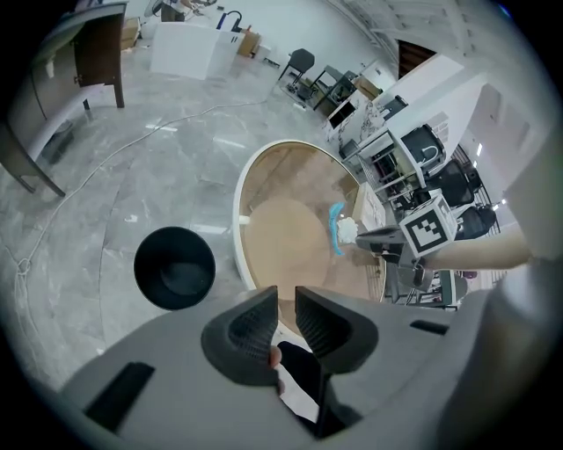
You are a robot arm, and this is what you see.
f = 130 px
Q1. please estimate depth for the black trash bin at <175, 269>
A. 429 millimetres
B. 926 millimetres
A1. A

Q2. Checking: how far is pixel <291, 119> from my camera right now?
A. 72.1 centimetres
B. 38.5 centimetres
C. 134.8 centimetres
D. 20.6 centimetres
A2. C

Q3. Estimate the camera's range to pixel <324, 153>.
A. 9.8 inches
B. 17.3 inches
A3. B

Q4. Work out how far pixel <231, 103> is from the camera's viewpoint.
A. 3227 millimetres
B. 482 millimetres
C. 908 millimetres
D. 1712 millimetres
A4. C

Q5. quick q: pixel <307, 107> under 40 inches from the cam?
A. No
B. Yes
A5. A

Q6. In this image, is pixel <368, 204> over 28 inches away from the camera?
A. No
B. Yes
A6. A

